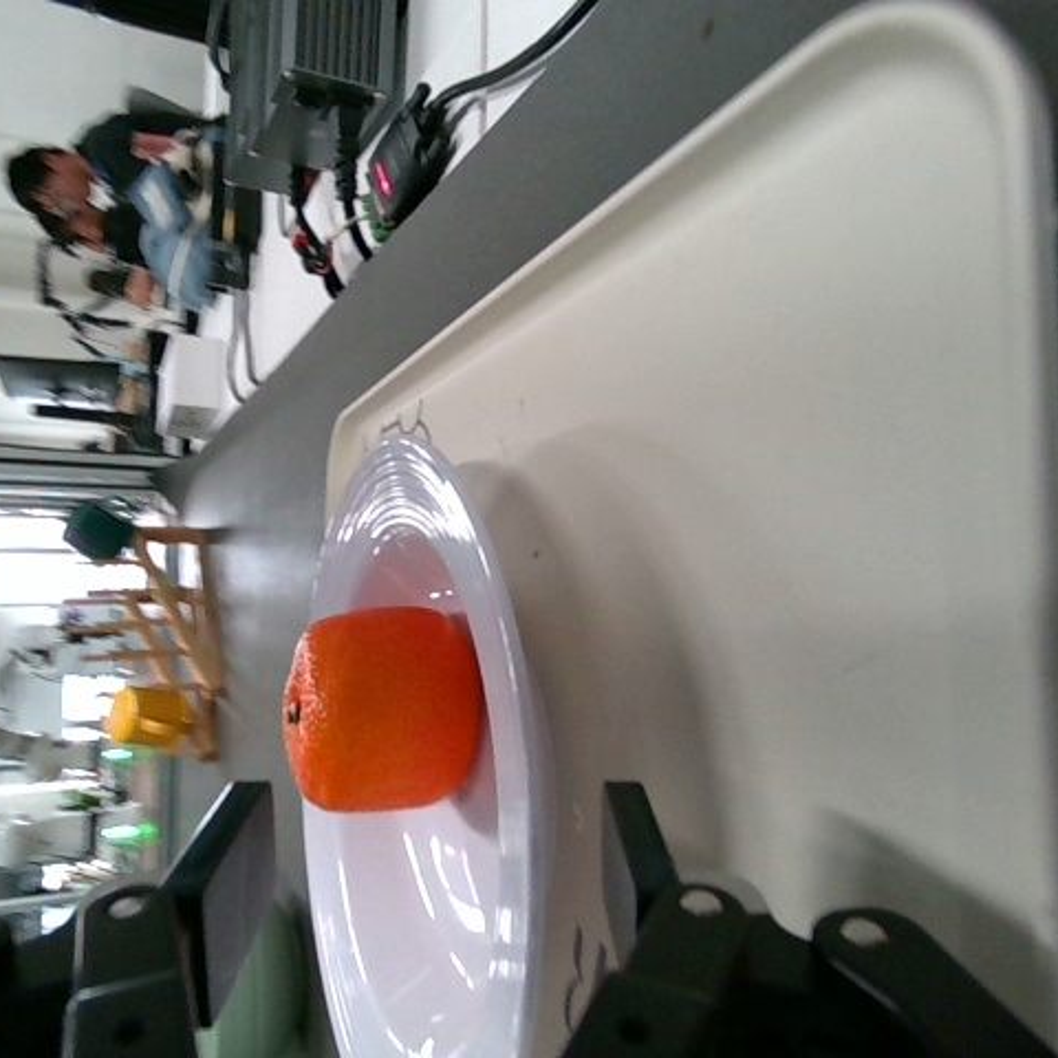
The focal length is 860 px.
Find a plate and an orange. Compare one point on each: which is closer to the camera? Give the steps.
Plate: pixel (422, 968), depth ≈ 29.5 cm
Orange: pixel (386, 713), depth ≈ 25.9 cm
Depths: 25.9 < 29.5
Closer to the camera: orange
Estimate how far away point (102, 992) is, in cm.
9.0
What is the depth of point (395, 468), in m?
0.270
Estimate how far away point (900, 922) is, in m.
0.104
